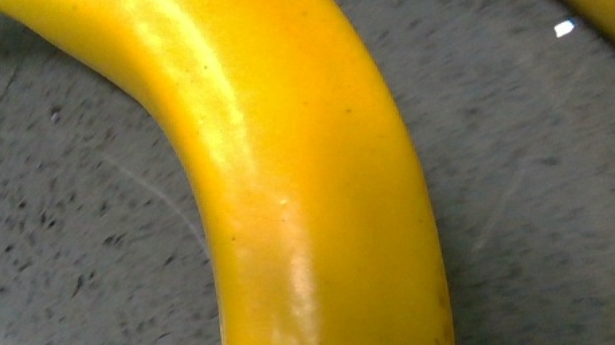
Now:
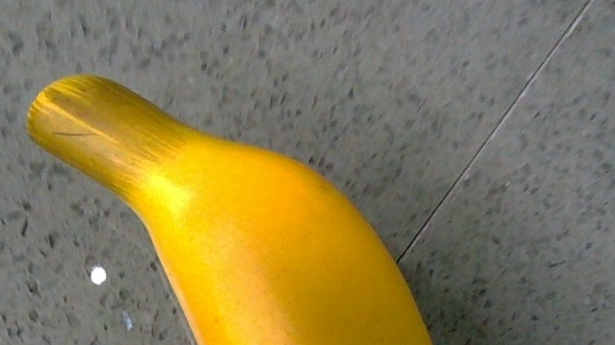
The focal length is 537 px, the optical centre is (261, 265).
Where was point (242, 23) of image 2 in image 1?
out of view
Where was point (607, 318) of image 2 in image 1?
out of view
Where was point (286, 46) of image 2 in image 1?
out of view
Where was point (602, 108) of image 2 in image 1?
out of view
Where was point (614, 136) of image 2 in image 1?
out of view
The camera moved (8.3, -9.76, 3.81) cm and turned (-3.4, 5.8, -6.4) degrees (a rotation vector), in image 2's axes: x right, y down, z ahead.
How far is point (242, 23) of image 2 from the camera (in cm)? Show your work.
In image 1: out of view, so can't triangulate
Depth ~ 13.2 cm
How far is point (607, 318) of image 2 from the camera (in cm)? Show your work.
In image 1: out of view, so can't triangulate
Depth ~ 13.5 cm
